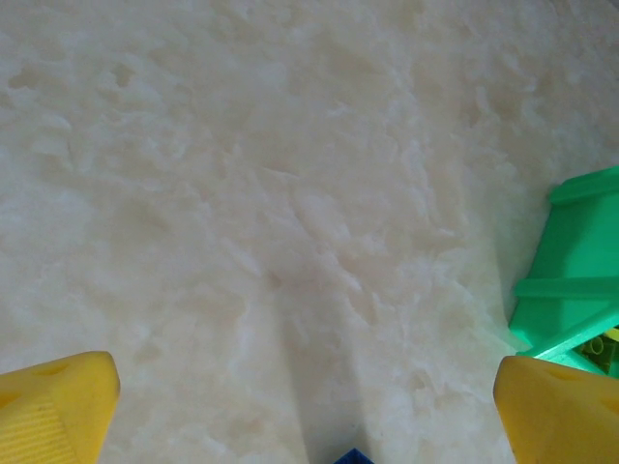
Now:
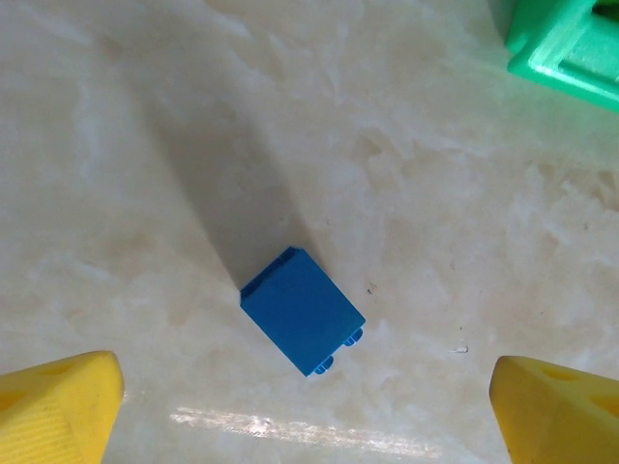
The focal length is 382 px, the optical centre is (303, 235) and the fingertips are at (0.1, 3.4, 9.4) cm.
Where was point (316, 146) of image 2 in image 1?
[385, 375]
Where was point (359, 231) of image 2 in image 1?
[401, 444]
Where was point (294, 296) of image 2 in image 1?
out of view
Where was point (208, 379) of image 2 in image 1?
out of view
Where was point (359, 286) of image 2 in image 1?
out of view
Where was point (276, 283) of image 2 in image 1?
out of view
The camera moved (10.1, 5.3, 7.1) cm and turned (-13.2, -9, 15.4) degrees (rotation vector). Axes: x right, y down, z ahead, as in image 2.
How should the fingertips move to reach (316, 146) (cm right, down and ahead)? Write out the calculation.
In image 1: (385, 375)
Lens distortion: small
Corrected for the turn = (385, 375) rotated by (13.2, 9, -15.4) degrees = (468, 253)
Parallax in x = 468 - 316 = 152 px
Pixels from centre = 468 - 303 = 165 px
Depth = (focal length * move right - pixels from centre * move ahead) / parallax = (382 * 10.1 - 165 * 7.1) / 152 = (3858.2 - 1171.5) / 152 = 2686.7 / 152 = 17.7 cm
Right of the camera = (x - centre x) * depth / focal length = (316 - 303) * 17.7 / 382 = 0.6 cm
Down from the camera = (y - centre y) * depth / focal length = (146 - 235) * 17.7 / 382 = -4.1 cm
Offset = (right, down, depth) - fingertips = (0.6, -4.1, 17.7) - (0.1, 3.4, 9.4) = (0.5, -7.5, 8.3) cm
Between the fingers? no
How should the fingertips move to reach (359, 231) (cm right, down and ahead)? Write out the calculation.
In image 1: (401, 444)
Lens distortion: small
Corrected for the turn = (401, 444) rotated by (13.2, 9, -15.4) degrees = (497, 311)
Parallax in x = 497 - 359 = 138 px
Pixels from centre = 497 - 303 = 194 px
Depth = (focal length * move right - pixels from centre * move ahead) / parallax = (382 * 10.1 - 194 * 7.1) / 138 = (3858.2 - 1377.4) / 138 = 2480.8 / 138 = 18.0 cm
Right of the camera = (x - centre x) * depth / focal length = (359 - 303) * 18.0 / 382 = 2.6 cm
Down from the camera = (y - centre y) * depth / focal length = (231 - 235) * 18.0 / 382 = -0.2 cm
Offset = (right, down, depth) - fingertips = (2.6, -0.2, 18.0) - (0.1, 3.4, 9.4) = (2.5, -3.6, 8.6) cm
Between the fingers? no
